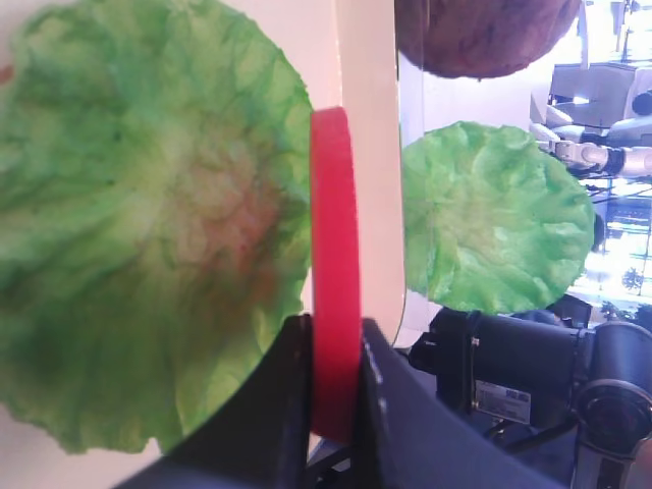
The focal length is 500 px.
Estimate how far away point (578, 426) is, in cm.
43.2
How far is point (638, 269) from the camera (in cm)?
380.4
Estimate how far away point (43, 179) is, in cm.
9.7
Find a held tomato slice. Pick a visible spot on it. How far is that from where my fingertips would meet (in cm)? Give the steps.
Where the fingertips would meet: at (331, 337), depth ≈ 12.1 cm
Held tomato slice: at (334, 275), depth ≈ 9.5 cm
Ahead = object depth − fingertip depth = 9.5 − 12.1 = -2.6 cm
Right of the fingertips ≈ 0.0 cm
Down from the fingertips ≈ -1.8 cm
Total distance = √(ahead² + right² + down²) = √((-2.6)² + 0.0² + (-1.8)²) = 3.2 cm
